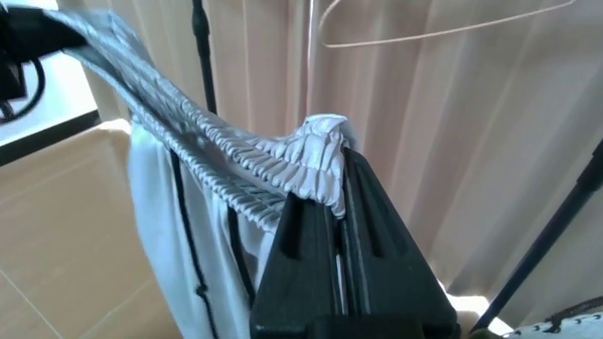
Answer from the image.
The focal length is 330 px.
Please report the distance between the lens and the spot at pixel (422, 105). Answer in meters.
0.788 meters.

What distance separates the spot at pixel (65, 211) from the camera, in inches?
48.8 inches.

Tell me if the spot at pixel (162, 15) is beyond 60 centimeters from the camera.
Yes.

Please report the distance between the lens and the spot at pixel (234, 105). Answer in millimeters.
1100 millimeters.

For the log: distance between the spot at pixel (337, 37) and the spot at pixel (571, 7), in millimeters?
455 millimeters.

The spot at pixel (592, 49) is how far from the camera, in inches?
22.4 inches.

